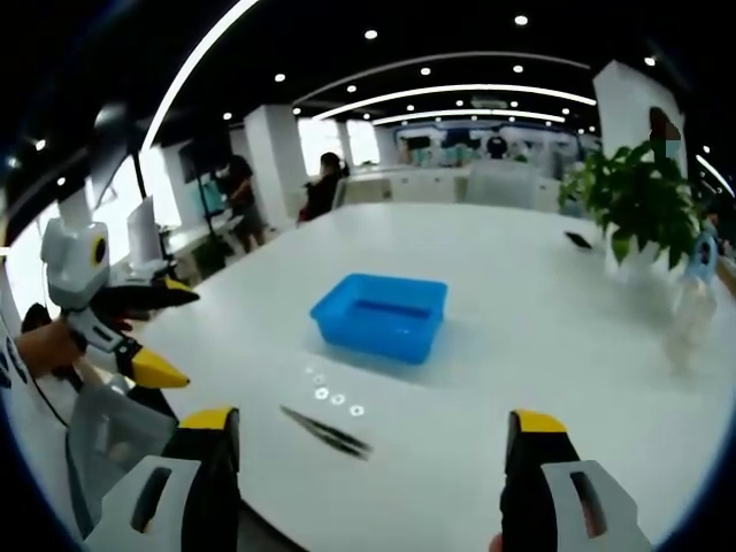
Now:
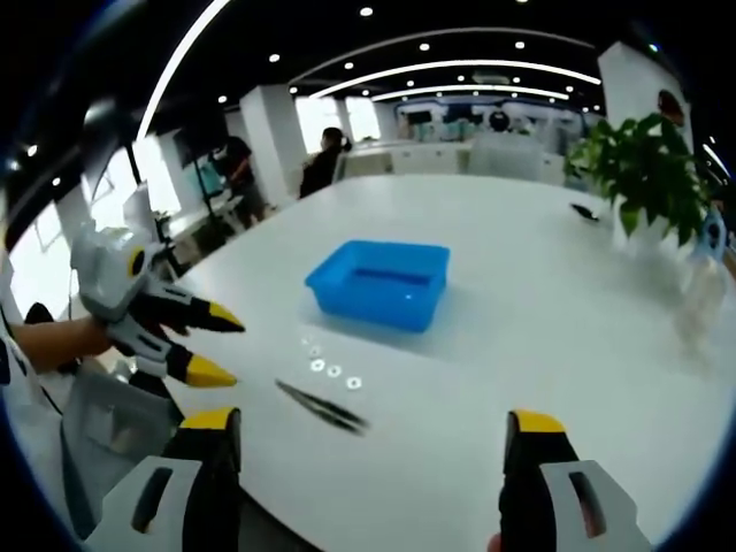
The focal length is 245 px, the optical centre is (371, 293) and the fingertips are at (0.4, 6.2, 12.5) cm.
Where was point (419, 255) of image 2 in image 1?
[418, 290]
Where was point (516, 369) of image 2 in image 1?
[510, 395]
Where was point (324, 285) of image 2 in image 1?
[328, 317]
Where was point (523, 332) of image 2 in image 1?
[516, 361]
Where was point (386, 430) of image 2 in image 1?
[388, 455]
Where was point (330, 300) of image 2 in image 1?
[333, 331]
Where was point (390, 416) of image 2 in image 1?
[391, 442]
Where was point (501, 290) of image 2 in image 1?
[496, 321]
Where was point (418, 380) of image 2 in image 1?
[417, 408]
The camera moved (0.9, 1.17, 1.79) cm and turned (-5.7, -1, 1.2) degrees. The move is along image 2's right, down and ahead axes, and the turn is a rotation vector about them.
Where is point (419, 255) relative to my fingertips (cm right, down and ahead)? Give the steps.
In image 1: (418, 290)
Lens distortion: small
Without the rotation = (418, 290) rotated by (5.7, 1, -1.2) degrees = (422, 264)
Parallax in y = 264 - 255 = 9 px, too small to triangulate
Depth ≈ 34.7 cm
Right of the camera = (x - centre x) · depth / focal length = (419 - 371) · 34.7 / 245 = 6.8 cm
Down from the camera = (y - centre y) · depth / focal length = (255 - 293) · 34.7 / 245 = -5.4 cm
Offset = (right, down, depth) - fingertips = (6.8, -5.4, 34.7) - (0.4, 6.2, 12.5) = (6.4, -11.6, 22.2) cm
Between the fingers? no
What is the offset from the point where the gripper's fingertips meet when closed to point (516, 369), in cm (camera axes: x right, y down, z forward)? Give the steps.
In image 1: (510, 395)
Lens distortion: too large to triangulate
Depth ≈ 21.3 cm
Right of the camera ≈ 15.1 cm
Down from the camera ≈ 8.0 cm
Offset = (right, down, depth) - fingertips = (15.1, 8.0, 21.3) - (0.4, 6.2, 12.5) = (14.7, 1.8, 8.8) cm
Between the fingers? no
